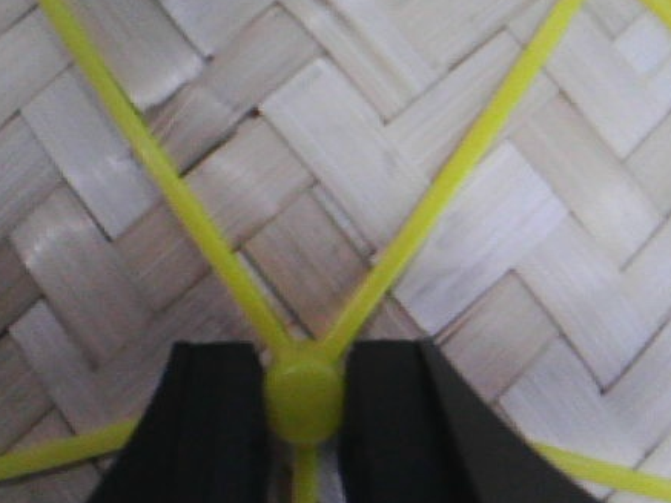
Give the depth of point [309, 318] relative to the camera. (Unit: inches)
4.8 in
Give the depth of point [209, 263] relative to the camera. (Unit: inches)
4.8 in
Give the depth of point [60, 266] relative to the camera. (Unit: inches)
4.8 in
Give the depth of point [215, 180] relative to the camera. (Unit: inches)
4.9 in
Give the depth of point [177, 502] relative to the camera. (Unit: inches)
3.2 in
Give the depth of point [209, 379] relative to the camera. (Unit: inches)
4.0 in
